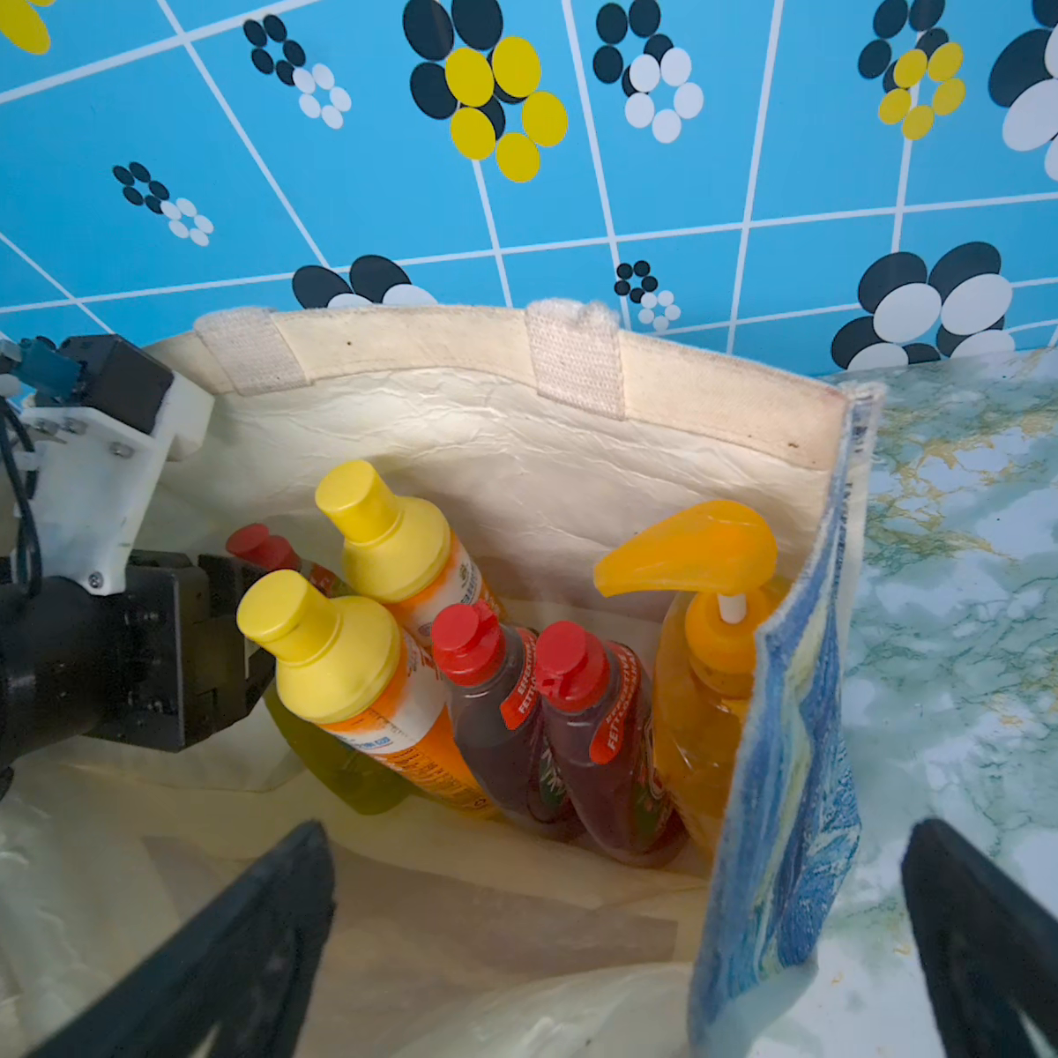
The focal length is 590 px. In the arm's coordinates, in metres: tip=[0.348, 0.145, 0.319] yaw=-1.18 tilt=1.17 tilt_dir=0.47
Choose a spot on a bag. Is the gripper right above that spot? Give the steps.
Bag: at (562, 428)
Where the gripper would land: (708, 996)
Error right in the picture ≈ -0.028 m
Error up in the picture ≈ 0.155 m
Picture right, in the arm's axes = (cos(yaw), sin(yaw)) = (cos(-1.18), sin(-1.18)) = (0.381, -0.925)
Picture up, in the arm's axes = (-sin(yaw), cos(yaw)) = (0.925, 0.381)
Move = error right × picture right + error up × picture up = -0.028 × (0.381, -0.925) + 0.155 × (0.925, 0.381) = (0.133, 0.085) m
Goal = tip + move = (0.348, 0.145) + (0.133, 0.085) = (0.481, 0.230) m
Length of the move = √(0.133² + 0.085²) = 0.158 m
Lined up (within 0.02 m)? 0.158 ≥ 0.02, so no
